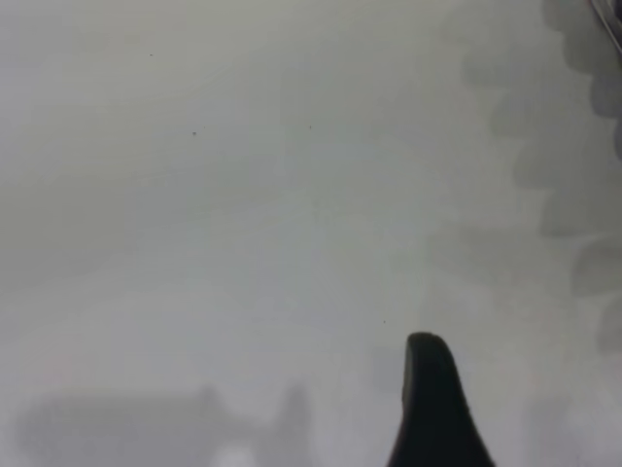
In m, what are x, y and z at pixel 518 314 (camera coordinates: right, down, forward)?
(0.120, 0.044, 0.358)

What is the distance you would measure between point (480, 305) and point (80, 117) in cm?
25.1

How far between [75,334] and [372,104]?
0.219 meters

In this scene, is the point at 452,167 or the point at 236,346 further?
the point at 452,167

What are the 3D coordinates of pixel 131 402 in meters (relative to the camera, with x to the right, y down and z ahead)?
(-0.090, 0.078, 0.290)

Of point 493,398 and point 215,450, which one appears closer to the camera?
point 215,450

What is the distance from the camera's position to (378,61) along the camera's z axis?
0.388 metres

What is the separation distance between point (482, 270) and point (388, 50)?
0.156 metres

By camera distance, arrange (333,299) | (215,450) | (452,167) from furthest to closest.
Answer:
(452,167) > (333,299) > (215,450)

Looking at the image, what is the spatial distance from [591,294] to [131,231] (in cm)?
27.8

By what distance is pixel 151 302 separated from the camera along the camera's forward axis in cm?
30.7

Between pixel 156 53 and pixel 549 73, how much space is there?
0.265 metres

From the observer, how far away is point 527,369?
0.349 m

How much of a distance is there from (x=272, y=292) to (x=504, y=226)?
155 millimetres

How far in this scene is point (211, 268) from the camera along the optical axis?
0.320 meters

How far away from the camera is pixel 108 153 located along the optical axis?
1.066 ft

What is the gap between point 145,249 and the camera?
0.314 m

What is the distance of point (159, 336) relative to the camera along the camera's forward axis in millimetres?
303

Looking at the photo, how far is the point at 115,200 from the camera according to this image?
318 millimetres

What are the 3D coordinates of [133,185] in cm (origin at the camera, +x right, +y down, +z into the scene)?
(-9.9, -3.0, 32.3)

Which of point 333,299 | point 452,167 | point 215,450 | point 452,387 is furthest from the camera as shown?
point 452,167

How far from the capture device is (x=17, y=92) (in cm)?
32.2
